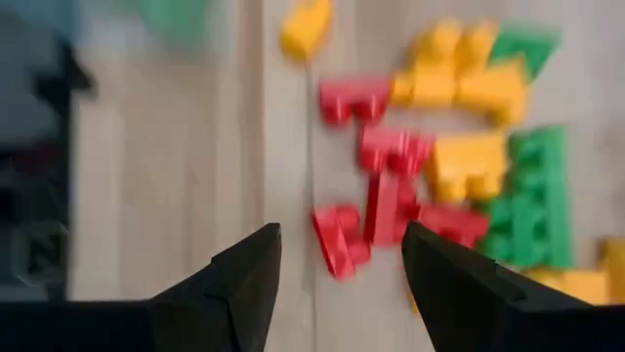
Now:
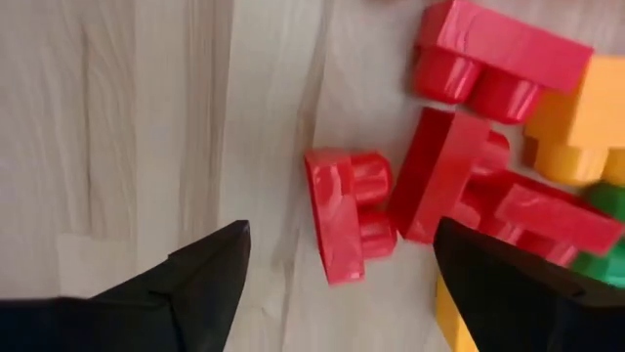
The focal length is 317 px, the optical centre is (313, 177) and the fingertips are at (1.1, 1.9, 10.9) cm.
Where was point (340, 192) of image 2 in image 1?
[333, 226]
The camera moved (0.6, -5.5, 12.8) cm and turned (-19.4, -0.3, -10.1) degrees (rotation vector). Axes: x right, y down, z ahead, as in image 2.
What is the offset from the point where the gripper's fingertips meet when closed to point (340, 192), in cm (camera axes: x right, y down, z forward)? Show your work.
Same point in image 1: (333, 226)
Lens distortion: small
Without the rotation = (333, 226) rotated by (19.4, 0.3, 10.1) degrees = (335, 121)
Parallax in y = 121 - 192 = -71 px
Pixels from centre = 121 - 177 = -56 px
Depth = (focal length · move down - pixels from centre · move ahead) / parallax = (317 · (-5.5) - (-56) · 12.8) / (-71) = (-1743.5 - (-716.8)) / (-71) = -1026.7 / (-71) = 14.5 cm
Right of the camera = (x - centre x) · depth / focal length = (340 - 313) · 14.5 / 317 = 1.2 cm
Down from the camera = (y - centre y) · depth / focal length = (192 - 177) · 14.5 / 317 = 0.7 cm
From the fingertips = (right, down, depth) - fingertips = (1.2, 0.7, 14.5) - (1.1, 1.9, 10.9) = (0.1, -1.2, 3.6) cm
Between the fingers? no
